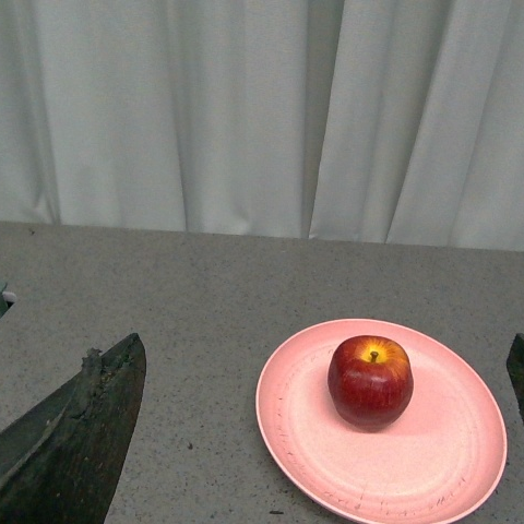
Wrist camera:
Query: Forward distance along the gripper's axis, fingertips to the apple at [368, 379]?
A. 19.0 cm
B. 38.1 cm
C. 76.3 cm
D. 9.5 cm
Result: A.
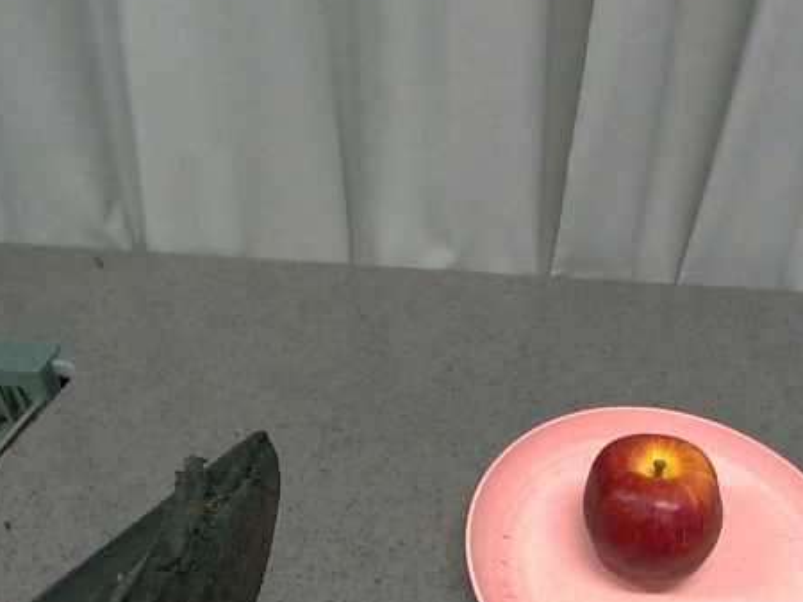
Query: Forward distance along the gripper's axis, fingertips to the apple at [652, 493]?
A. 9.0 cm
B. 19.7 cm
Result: B.
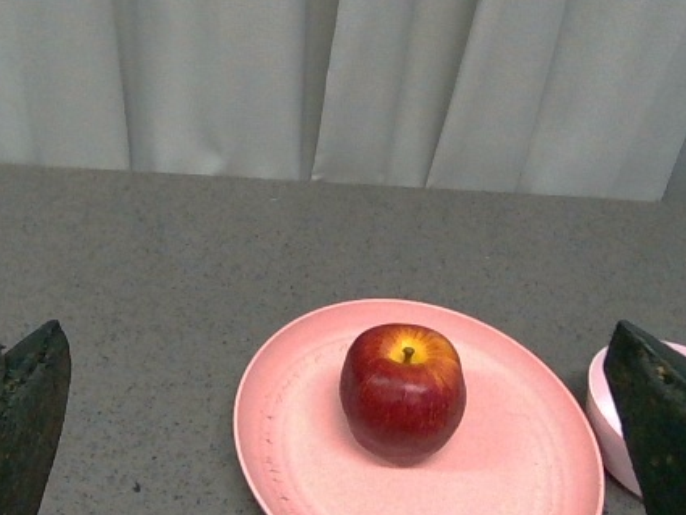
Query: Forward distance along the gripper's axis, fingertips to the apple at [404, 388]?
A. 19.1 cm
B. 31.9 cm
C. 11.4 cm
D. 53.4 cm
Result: A.
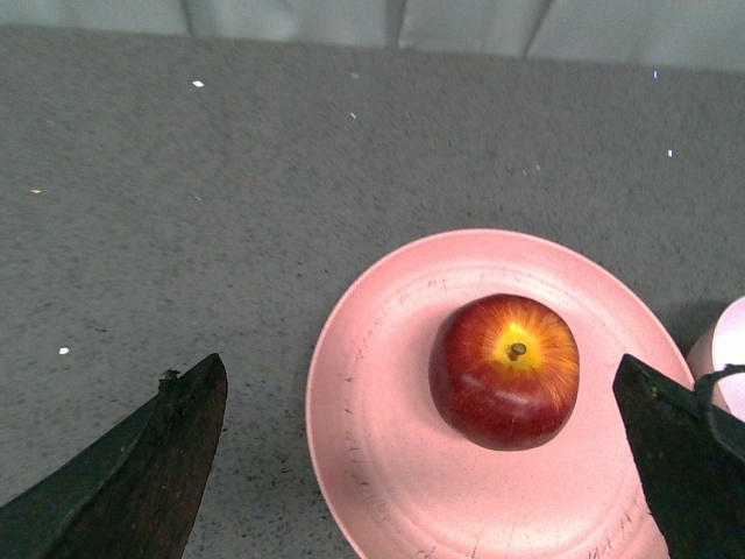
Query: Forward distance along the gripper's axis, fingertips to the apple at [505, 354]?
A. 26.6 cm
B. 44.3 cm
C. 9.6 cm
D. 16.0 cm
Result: C.
